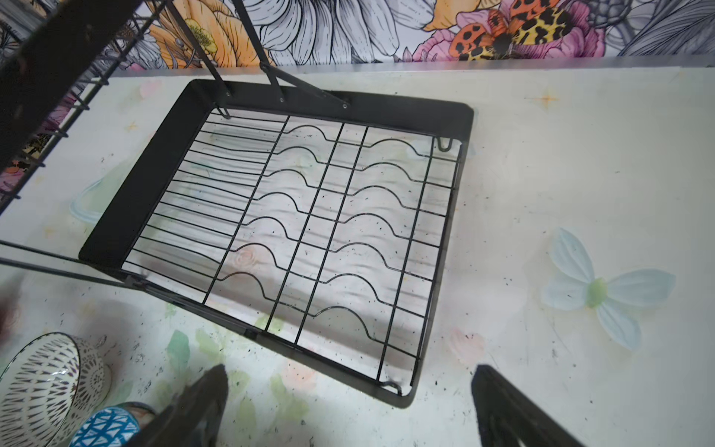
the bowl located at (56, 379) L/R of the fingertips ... left
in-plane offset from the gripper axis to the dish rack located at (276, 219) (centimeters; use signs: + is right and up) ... (-9.0, -3.7)
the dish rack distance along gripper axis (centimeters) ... 23.1
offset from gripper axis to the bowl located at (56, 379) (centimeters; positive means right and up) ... (-36.3, -19.7)
